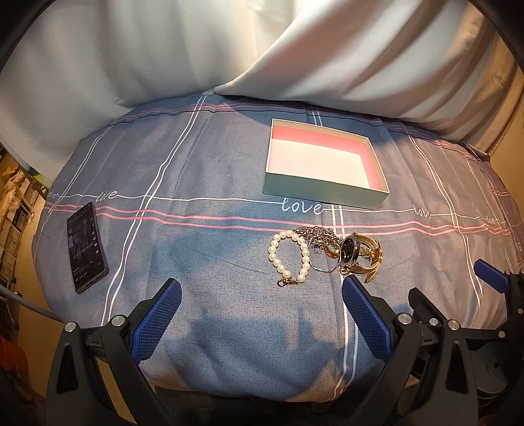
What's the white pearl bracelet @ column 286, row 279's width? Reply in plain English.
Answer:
To grasp the white pearl bracelet @ column 286, row 279, the gripper must open about 5.2 centimetres.
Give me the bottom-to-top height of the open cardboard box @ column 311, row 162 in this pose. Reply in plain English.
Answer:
As it sits, the open cardboard box @ column 311, row 162 is 4.2 centimetres tall.
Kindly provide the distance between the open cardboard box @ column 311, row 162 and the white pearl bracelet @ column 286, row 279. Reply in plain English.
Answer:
Measured point to point, the open cardboard box @ column 311, row 162 and the white pearl bracelet @ column 286, row 279 are 22.8 centimetres apart.
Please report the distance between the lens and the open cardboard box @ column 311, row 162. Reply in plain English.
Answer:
Seen from the camera, the open cardboard box @ column 311, row 162 lies at a depth of 35.8 centimetres.
